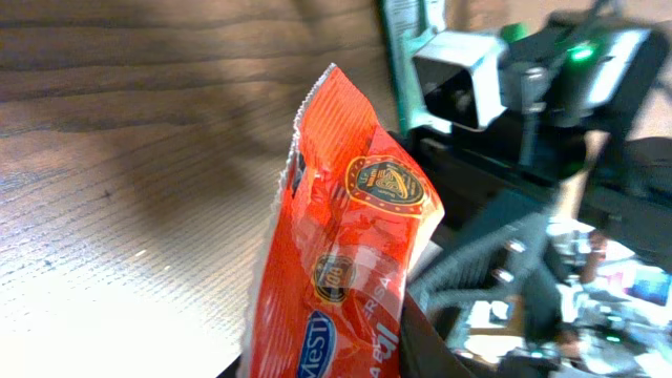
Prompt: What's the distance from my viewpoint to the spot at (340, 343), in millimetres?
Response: 67

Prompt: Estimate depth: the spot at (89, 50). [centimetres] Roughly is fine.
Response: 16

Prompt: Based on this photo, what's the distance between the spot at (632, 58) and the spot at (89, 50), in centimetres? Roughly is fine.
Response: 28

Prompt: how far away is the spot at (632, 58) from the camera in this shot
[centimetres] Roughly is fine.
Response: 19

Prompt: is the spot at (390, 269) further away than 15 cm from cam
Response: no

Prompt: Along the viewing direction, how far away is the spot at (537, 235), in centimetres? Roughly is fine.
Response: 16

